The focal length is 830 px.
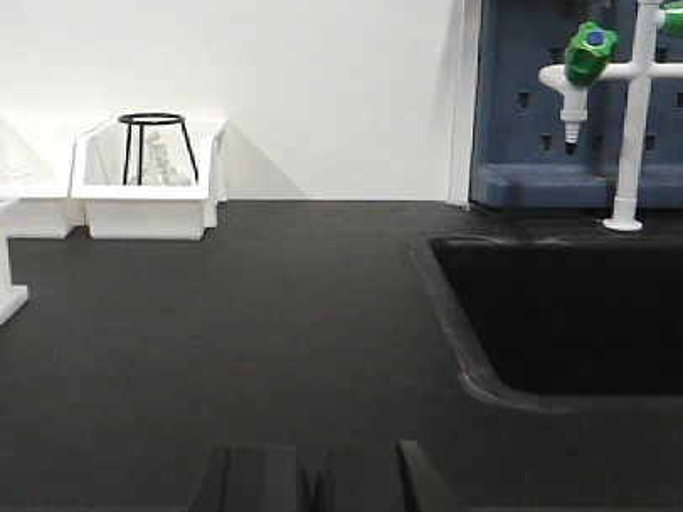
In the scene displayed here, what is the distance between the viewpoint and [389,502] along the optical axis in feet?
0.347

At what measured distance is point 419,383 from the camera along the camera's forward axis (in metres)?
0.616

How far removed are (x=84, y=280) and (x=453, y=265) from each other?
42.0 centimetres

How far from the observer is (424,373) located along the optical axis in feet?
2.085

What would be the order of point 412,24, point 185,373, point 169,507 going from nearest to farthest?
point 169,507
point 185,373
point 412,24

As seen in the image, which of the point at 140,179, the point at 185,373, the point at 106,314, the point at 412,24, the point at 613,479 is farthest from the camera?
the point at 412,24

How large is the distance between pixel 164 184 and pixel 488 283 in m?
0.416

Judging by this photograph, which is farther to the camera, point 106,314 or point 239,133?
point 239,133

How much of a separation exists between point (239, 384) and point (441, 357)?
0.163 metres

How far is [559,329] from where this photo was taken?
3.337 ft

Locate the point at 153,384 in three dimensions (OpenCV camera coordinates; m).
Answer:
(-0.137, 0.094, 0.605)

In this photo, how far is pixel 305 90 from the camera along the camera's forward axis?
115.8 cm

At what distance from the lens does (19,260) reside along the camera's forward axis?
892 millimetres

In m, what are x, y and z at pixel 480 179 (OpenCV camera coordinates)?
(0.187, -0.102, 1.137)

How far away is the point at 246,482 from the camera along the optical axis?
109mm

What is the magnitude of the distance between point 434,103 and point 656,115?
0.295 metres

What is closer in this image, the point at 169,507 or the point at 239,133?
the point at 169,507

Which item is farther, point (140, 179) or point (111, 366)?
point (140, 179)

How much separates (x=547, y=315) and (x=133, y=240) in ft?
1.641

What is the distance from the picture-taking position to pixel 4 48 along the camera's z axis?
44.23 inches

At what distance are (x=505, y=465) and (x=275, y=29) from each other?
780 millimetres

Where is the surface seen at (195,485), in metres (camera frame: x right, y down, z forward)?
(-0.084, 0.134, 0.480)

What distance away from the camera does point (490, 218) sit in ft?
3.580
